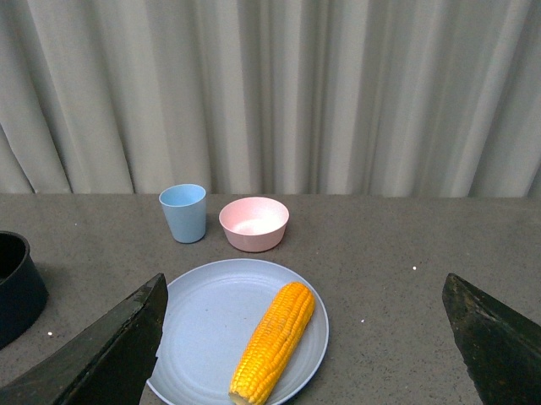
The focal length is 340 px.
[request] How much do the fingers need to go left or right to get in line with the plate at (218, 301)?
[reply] Left 8.1 cm.
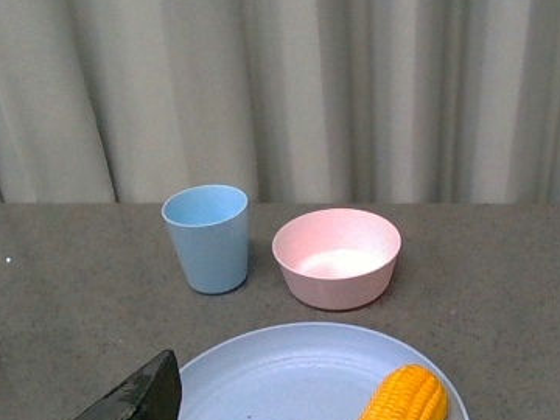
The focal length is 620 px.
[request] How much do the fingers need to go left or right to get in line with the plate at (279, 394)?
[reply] Left 7.8 cm.
